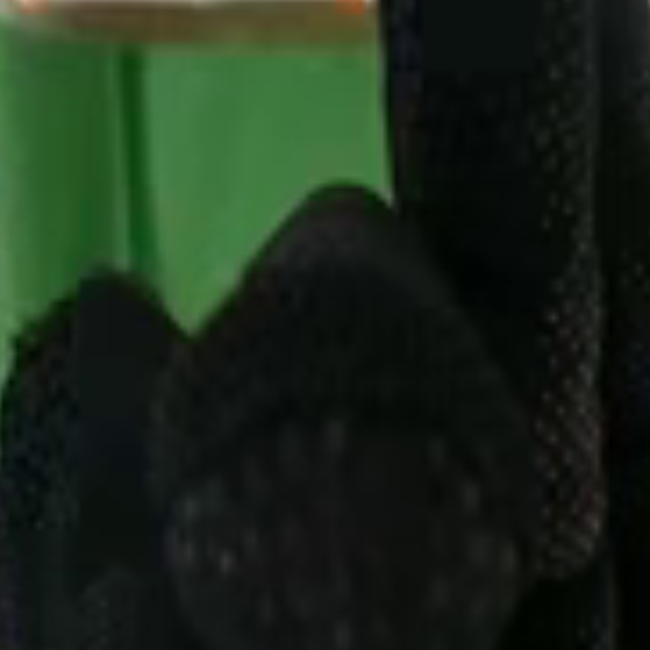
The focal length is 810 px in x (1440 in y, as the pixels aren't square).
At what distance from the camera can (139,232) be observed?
1.385m

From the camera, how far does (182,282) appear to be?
4.423 ft

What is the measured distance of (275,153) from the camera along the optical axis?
1.291 metres

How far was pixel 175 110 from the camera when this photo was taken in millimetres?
1344

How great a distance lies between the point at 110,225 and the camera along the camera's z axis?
1375 millimetres

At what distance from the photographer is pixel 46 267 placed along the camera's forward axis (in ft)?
4.383

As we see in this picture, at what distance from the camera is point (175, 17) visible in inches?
14.44

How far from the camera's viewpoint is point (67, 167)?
134.1 centimetres
